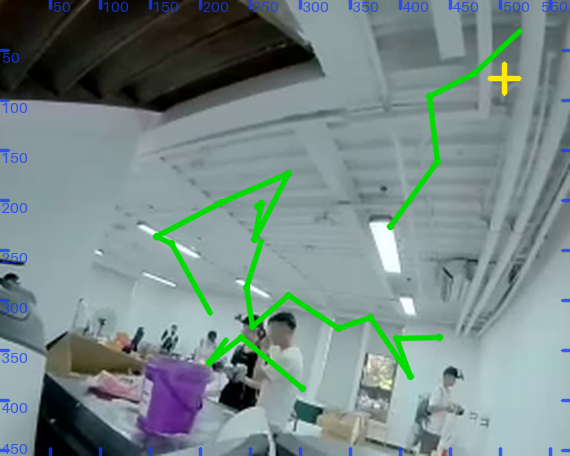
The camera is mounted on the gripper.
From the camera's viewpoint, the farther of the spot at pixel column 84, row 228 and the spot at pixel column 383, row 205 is the spot at pixel column 383, row 205.
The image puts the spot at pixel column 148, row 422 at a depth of 0.6 m.
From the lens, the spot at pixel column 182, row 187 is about 3.3 m away.
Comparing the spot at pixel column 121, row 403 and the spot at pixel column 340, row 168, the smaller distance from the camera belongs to the spot at pixel column 121, row 403.
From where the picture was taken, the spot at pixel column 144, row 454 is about 0.4 m away.
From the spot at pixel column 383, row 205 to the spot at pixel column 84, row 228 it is 2.2 m.
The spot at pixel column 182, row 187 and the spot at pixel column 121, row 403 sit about 2.9 m from each other.
